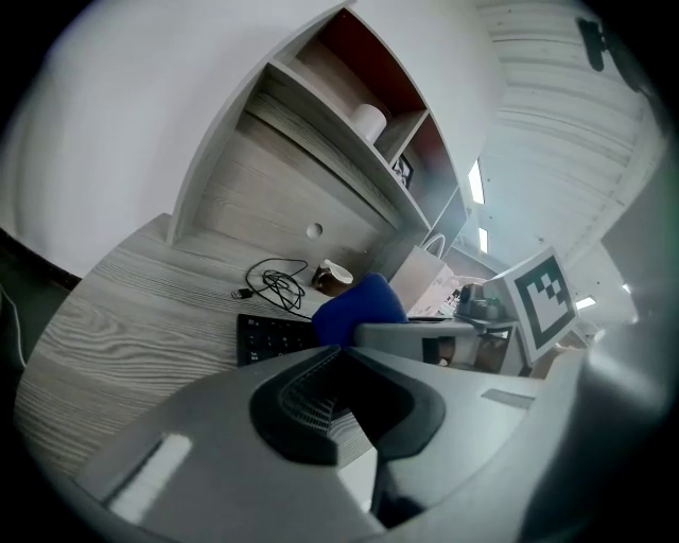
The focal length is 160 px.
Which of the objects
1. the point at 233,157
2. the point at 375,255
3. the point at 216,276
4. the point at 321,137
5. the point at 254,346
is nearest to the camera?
the point at 254,346

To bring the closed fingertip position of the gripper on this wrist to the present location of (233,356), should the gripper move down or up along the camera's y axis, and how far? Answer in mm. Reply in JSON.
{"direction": "down", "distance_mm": 38}

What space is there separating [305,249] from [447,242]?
668 mm

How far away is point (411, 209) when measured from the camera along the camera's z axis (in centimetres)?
45.5

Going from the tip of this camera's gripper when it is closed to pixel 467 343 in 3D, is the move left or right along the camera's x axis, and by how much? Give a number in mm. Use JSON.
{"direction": "right", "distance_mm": 87}

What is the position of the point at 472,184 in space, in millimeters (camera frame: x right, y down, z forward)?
(1913, -1226, 1721)

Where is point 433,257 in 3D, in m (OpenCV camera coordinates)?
(0.286, -0.038, 0.439)

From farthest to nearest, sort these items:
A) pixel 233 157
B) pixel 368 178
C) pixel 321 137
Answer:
pixel 368 178 > pixel 321 137 > pixel 233 157

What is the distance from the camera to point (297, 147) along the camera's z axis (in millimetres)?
324

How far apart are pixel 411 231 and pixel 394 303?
50.5 cm

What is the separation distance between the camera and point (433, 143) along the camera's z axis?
371 millimetres

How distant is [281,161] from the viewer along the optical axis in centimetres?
32.7

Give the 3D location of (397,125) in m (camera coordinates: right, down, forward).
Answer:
(0.158, -0.386, 0.327)

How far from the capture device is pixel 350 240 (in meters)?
0.557

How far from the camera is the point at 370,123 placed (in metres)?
0.271

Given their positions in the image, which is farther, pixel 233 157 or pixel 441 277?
pixel 441 277

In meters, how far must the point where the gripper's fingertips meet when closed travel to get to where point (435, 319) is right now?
0.105

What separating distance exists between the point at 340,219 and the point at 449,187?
437mm

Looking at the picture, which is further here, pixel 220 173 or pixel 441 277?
pixel 441 277

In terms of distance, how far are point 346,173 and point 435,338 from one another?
1.429 ft

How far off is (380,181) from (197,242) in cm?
46.5

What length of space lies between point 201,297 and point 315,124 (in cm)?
39.6

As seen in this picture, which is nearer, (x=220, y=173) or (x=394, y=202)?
(x=220, y=173)

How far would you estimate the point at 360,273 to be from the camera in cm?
67.3

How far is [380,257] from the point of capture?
0.648m

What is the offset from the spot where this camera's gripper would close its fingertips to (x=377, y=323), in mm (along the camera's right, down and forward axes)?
(27, -5, 26)

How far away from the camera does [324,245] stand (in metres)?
0.519
